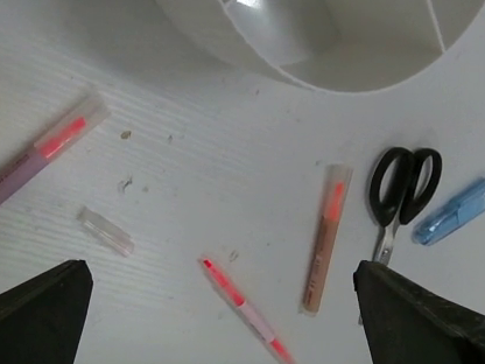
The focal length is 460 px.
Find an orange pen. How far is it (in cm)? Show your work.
Location: (338, 174)
Opposite edges: (305, 313), (342, 164)
Size in pixels = √((342 − 305)² + (313 − 164)²) = 154 px
Physical size ≈ 11.4 cm
Distance = focal length × physical size ÷ size in pixels = 460 × 11.4 ÷ 154 = 34.1 cm
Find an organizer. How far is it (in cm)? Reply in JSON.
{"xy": [351, 13], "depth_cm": 20.8}
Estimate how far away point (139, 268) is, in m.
0.271
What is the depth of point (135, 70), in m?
0.226
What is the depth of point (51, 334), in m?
0.121
